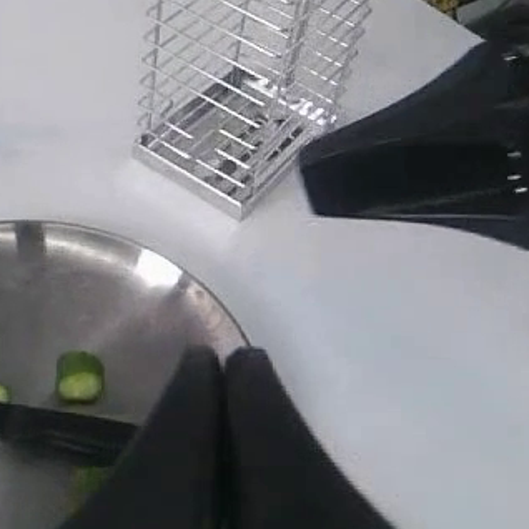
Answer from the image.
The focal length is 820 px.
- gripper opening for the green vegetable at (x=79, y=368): 0.025 m
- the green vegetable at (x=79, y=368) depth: 0.441 m
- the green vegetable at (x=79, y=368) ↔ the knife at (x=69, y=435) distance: 0.035 m
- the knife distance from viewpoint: 0.426 m
